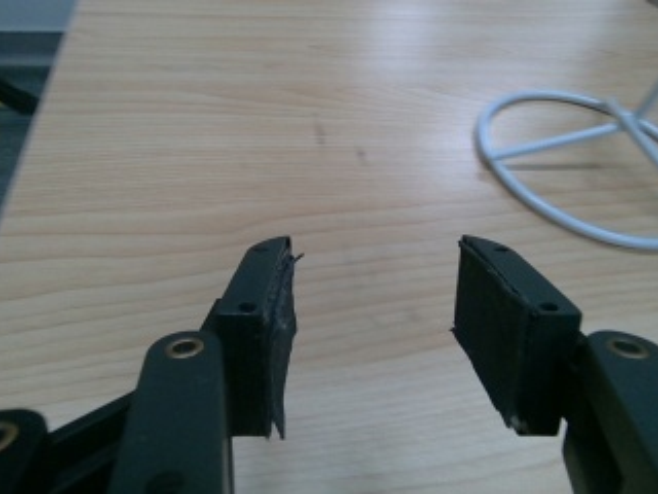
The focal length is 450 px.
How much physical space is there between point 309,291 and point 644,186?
0.21 metres

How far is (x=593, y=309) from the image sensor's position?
0.19 metres

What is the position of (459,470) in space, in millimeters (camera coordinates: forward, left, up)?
(144, -42, -73)

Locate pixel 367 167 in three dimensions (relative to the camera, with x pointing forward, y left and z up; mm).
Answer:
(235, -20, 42)

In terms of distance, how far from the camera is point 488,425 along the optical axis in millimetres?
155

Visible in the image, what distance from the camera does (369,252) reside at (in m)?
0.20

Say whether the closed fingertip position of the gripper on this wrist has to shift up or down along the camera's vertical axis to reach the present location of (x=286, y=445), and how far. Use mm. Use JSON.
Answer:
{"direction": "down", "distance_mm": 57}

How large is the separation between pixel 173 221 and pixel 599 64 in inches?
13.39

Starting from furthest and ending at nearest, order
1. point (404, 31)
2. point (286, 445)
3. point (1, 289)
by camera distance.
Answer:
point (404, 31), point (1, 289), point (286, 445)

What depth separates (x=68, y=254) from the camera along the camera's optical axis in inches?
7.13

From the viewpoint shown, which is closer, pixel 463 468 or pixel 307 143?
pixel 463 468

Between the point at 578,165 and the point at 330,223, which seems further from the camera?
the point at 578,165

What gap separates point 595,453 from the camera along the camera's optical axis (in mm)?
64

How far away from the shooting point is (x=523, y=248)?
0.21m

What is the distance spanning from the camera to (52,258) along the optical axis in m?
0.18

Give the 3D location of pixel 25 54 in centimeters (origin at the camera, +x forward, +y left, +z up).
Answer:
(118.6, 81.3, 51.5)

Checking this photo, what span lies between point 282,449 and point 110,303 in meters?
0.09

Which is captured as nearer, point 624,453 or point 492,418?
point 624,453

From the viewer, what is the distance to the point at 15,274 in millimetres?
173

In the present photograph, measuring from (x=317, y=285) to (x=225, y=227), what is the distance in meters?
0.05

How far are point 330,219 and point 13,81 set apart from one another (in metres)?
1.34

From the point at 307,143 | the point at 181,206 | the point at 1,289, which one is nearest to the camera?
the point at 1,289

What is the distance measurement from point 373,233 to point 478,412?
0.286 feet

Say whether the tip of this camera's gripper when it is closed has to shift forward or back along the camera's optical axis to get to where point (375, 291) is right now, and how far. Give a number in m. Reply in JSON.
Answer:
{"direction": "forward", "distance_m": 0.073}

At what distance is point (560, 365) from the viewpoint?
74mm

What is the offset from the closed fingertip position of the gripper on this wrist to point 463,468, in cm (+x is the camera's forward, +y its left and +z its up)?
(3.2, -3.4, -6.5)

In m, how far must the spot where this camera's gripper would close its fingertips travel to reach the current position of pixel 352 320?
0.07
